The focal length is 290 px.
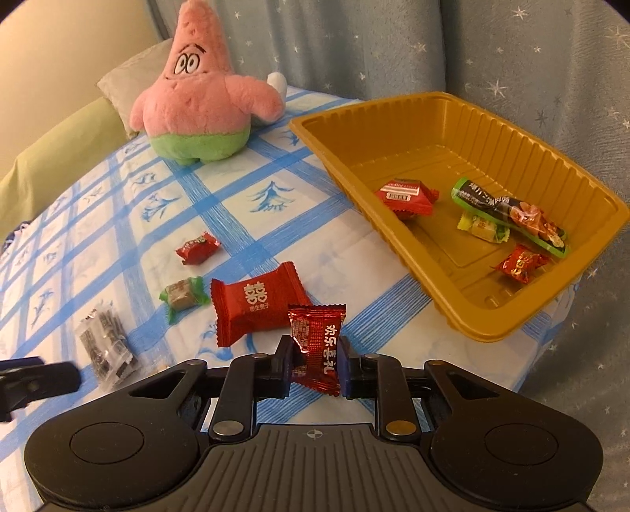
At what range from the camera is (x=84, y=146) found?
97.4 centimetres

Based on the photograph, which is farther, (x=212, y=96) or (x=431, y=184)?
(x=212, y=96)

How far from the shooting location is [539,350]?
15.4 centimetres

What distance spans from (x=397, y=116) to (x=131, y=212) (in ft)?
1.204

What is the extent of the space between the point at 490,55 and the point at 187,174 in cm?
47.9

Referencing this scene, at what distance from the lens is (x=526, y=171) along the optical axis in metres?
0.223

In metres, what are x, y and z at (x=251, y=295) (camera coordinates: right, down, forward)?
(-0.040, 0.015, 0.187)

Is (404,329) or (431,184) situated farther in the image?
(431,184)

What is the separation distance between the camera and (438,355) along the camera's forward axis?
167 mm

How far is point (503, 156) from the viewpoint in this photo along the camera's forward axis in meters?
0.244

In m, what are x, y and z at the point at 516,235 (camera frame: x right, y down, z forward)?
(0.175, -0.032, 0.210)

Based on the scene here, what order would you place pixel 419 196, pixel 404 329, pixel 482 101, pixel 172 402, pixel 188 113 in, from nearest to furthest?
pixel 172 402, pixel 404 329, pixel 419 196, pixel 188 113, pixel 482 101

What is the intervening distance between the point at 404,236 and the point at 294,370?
3.41 inches

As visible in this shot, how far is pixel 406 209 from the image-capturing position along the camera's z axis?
210mm

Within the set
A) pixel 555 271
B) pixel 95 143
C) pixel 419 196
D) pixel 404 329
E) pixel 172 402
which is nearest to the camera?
pixel 172 402

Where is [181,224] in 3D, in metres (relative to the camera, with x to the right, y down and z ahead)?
(-0.146, -0.053, 0.301)

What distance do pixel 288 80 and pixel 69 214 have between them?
0.590 m

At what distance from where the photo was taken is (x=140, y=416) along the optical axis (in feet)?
0.178

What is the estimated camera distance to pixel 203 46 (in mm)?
280

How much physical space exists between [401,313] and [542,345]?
111 mm

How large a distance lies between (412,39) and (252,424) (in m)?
0.442

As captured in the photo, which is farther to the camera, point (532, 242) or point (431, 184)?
point (431, 184)

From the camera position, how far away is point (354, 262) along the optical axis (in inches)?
8.92
